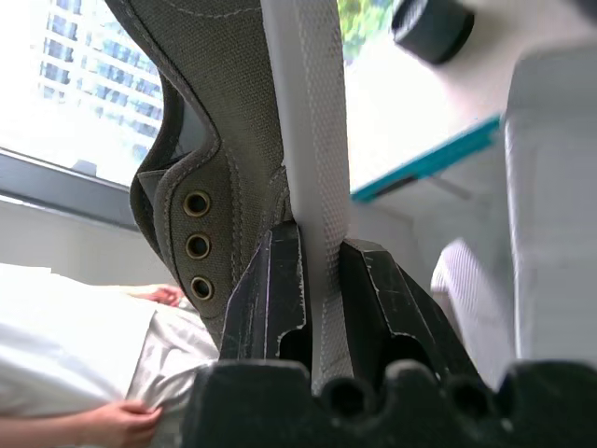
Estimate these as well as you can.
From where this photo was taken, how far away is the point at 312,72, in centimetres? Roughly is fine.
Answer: 8
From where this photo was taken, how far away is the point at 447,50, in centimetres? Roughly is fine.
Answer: 40
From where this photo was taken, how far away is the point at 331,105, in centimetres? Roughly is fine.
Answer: 9
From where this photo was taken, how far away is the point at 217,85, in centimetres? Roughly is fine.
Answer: 10
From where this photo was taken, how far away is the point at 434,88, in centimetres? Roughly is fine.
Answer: 41
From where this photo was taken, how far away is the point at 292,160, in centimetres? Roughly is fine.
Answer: 9
